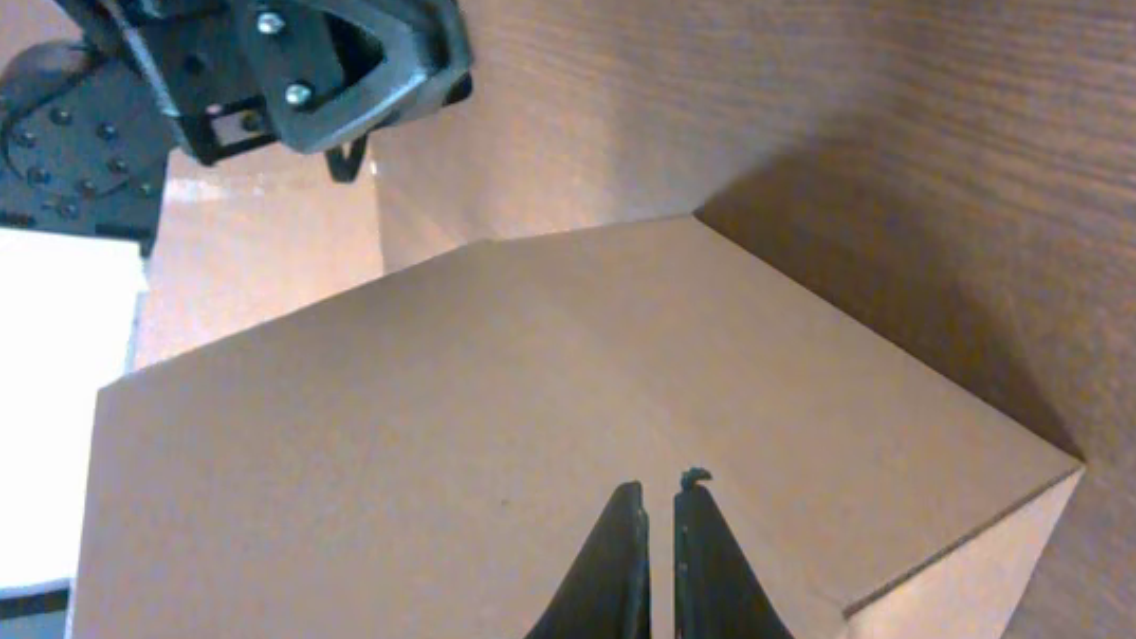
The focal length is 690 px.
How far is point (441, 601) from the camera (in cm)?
13.0
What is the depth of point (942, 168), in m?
0.212
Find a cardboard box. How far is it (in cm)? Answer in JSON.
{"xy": [362, 464], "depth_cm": 16.0}
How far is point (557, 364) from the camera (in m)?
0.200
